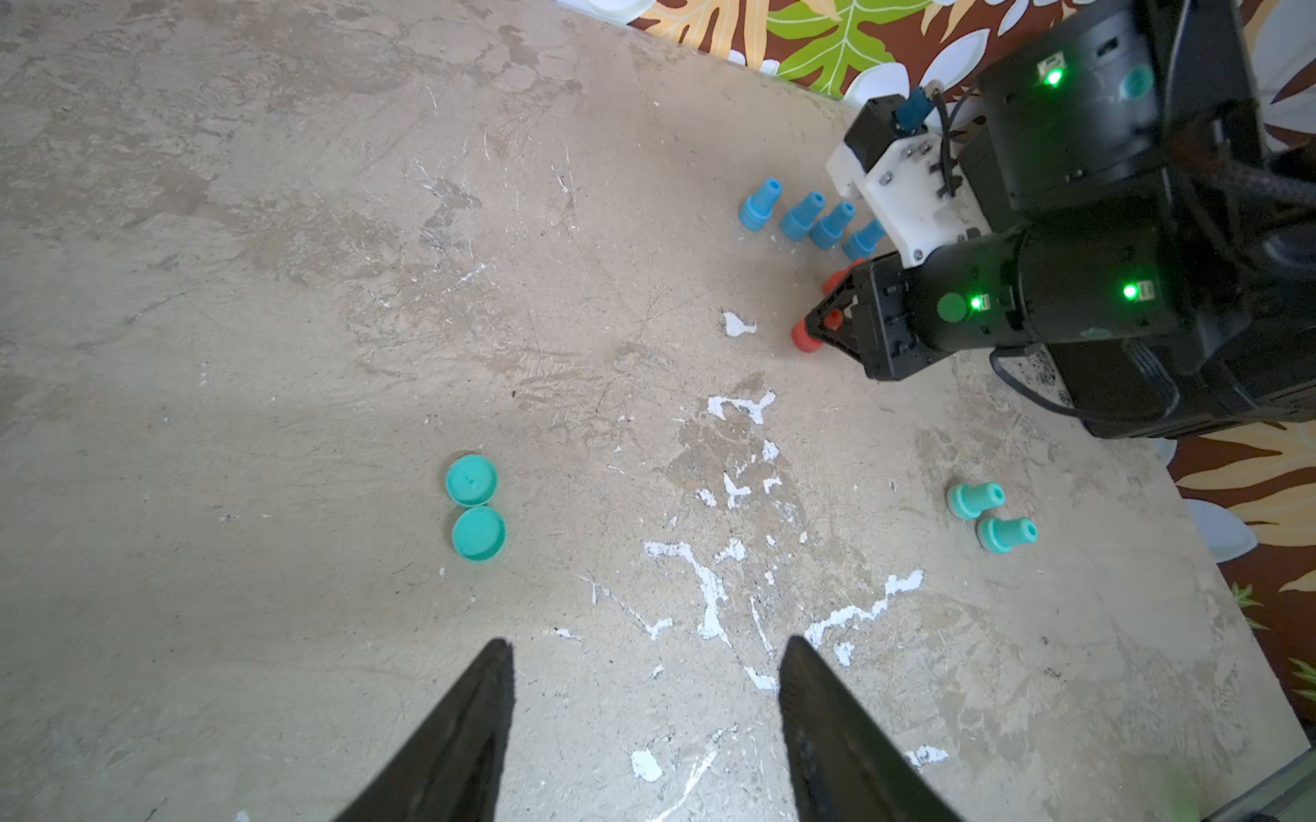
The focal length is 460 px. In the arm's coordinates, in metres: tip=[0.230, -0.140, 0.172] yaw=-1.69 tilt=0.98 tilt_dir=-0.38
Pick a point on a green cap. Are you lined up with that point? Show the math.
Green cap: pixel (482, 529)
Going straight down, the gripper lands at: (534, 657)
Error right in the picture ~ -0.034 m
Error up in the picture ~ 0.056 m
Picture right, in the arm's axes = (cos(yaw), sin(yaw)) = (cos(-1.69), sin(-1.69)) = (-0.119, -0.993)
Picture up, in the arm's axes = (-sin(yaw), cos(yaw)) = (0.993, -0.119)
Move = error right * picture right + error up * picture up = -0.034 * (-0.119, -0.993) + 0.056 * (0.993, -0.119) = (0.060, 0.027) m
Goal = tip + move = (0.230, -0.140) + (0.060, 0.027) = (0.290, -0.113) m
Length of the move = sqrt(0.060**2 + 0.027**2) = 0.066 m
Lined up (within 0.02 m)? 0.066 >= 0.02, so no
